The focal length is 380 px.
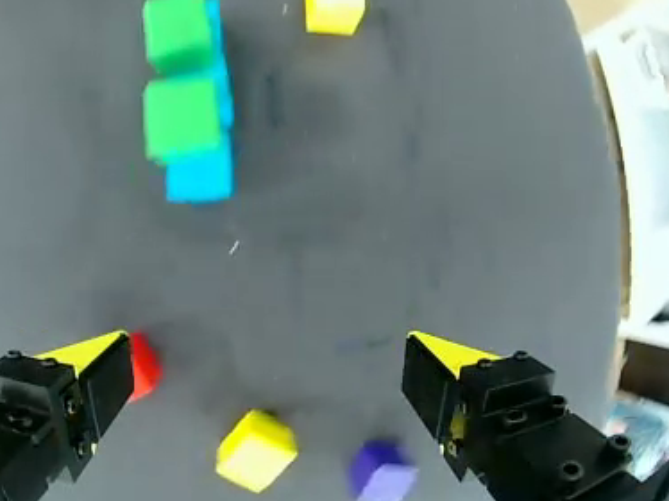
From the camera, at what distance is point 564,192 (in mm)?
258

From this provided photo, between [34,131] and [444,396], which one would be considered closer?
[444,396]

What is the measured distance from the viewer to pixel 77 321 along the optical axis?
0.602 ft

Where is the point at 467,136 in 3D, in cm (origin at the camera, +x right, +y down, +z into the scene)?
(9.1, -7.3, 23.4)

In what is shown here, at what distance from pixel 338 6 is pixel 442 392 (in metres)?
0.196

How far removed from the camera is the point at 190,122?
13.8 centimetres

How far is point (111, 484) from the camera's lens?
0.630ft

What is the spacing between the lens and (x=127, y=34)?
179 mm

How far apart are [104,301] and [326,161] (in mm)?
153

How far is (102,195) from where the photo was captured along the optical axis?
183 millimetres

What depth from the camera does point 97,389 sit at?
8.0 centimetres

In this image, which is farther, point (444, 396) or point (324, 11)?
point (324, 11)

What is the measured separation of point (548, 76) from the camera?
25.1 cm

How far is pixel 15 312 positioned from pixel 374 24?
30.0 cm

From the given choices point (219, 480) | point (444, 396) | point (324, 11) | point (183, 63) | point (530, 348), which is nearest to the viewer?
point (444, 396)

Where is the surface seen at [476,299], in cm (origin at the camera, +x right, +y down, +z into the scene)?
(9.6, 3.5, 24.2)

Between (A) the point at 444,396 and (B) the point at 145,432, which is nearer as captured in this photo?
(A) the point at 444,396

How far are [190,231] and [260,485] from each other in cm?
15.3

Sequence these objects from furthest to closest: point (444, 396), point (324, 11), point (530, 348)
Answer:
point (530, 348) → point (324, 11) → point (444, 396)

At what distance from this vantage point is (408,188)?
0.739ft

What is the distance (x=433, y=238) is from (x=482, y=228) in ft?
0.126

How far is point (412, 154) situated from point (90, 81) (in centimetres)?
20.4

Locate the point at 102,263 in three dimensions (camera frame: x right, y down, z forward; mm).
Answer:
(-130, 11, 186)
